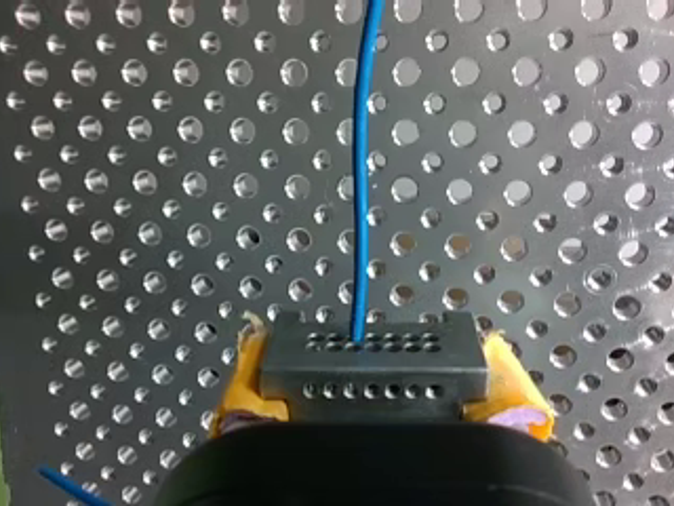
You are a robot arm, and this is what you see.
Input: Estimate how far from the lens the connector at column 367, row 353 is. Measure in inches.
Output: 4.7 inches.
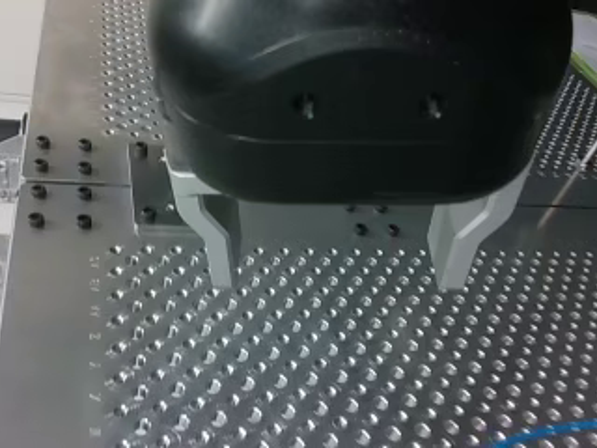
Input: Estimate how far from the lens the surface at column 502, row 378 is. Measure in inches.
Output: 15.1 inches.
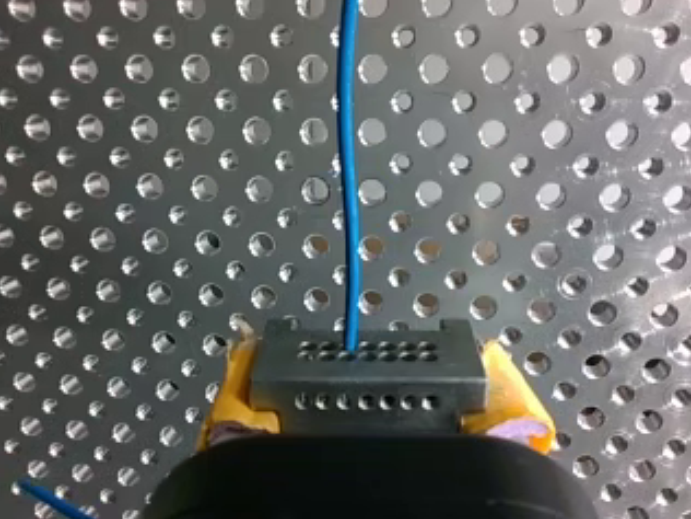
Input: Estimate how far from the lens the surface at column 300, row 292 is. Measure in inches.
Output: 9.5 inches.
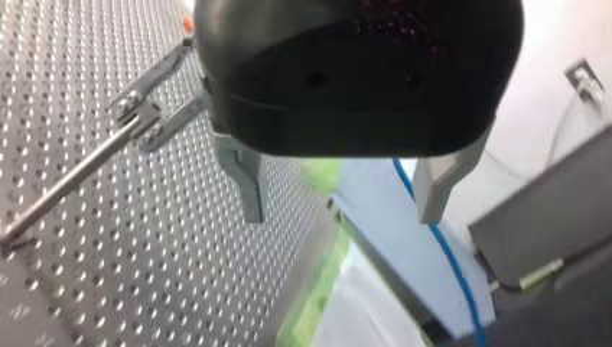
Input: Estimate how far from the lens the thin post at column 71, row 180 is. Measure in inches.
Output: 9.3 inches.
